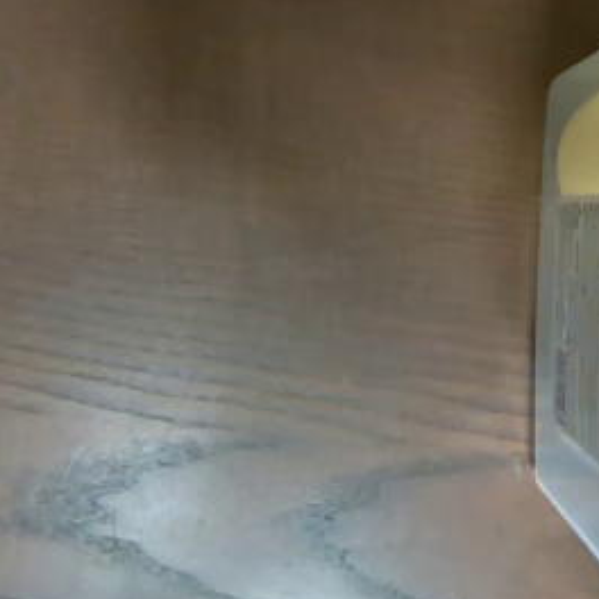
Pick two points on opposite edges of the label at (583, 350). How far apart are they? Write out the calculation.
True size: about 8.3 cm
Endpoints: (580, 451), (589, 197)
Size in pixels = sqrt((589 - 580)^2 + (451 - 197)^2) = 254 px
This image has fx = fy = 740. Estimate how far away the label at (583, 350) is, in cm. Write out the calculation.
Depth = focal length * true size / size in pixels = 740 * 8.3 / 254 = 24.2 cm
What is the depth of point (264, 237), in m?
0.273
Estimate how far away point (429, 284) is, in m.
0.279
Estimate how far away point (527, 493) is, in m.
0.287
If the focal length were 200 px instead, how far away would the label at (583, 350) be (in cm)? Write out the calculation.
Depth = focal length * true size / size in pixels = 200 * 8.3 / 254 = 6.5 cm
